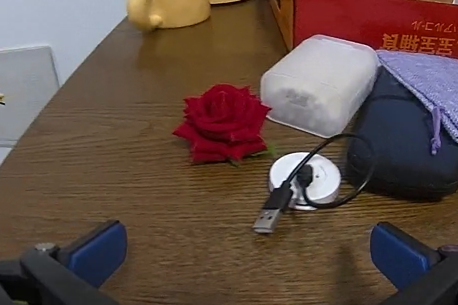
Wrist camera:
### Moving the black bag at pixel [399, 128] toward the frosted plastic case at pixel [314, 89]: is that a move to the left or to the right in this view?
Left

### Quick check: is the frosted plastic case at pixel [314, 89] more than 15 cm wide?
No

